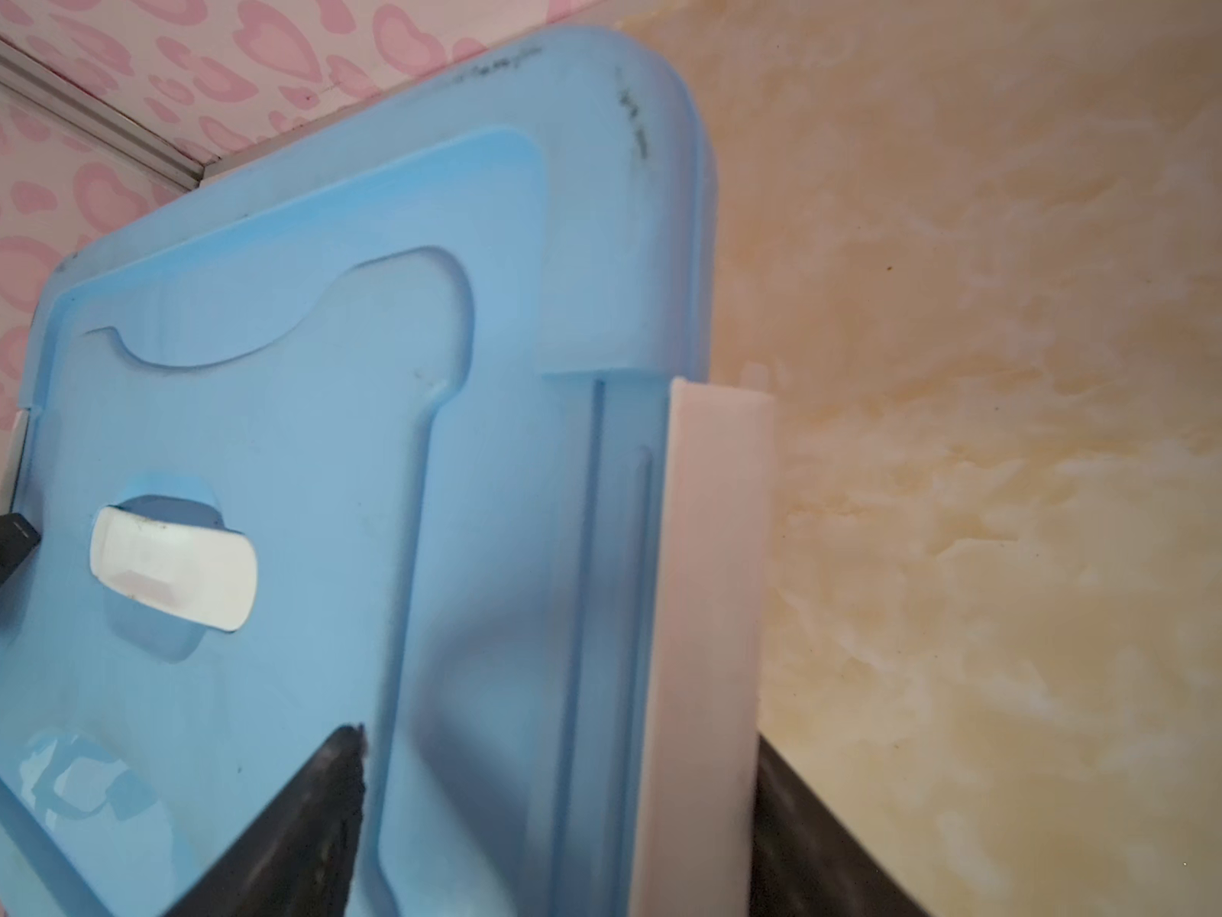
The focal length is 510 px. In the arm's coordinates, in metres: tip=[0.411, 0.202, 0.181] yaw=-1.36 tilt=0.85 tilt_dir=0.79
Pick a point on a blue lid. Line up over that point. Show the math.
Blue lid: at (370, 351)
Going straight down, the gripper lands at: (531, 753)
Offset right in the picture ≈ -0.036 m
Offset up in the picture ≈ 0.078 m
Picture right, in the arm's axes = (cos(yaw), sin(yaw)) = (cos(-1.36), sin(-1.36)) = (0.209, -0.978)
Picture up, in the arm's axes = (-sin(yaw), cos(yaw)) = (0.978, 0.209)
Move = offset right × picture right + offset up × picture up = -0.036 × (0.209, -0.978) + 0.078 × (0.978, 0.209) = (0.069, 0.052) m
New position = tip + move = (0.411, 0.202) + (0.069, 0.052) = (0.480, 0.254) m
Distance to move = √(0.069² + 0.052²) = 0.086 m
Lined up already (within 0.02 m)? 0.086 ≥ 0.02, so no
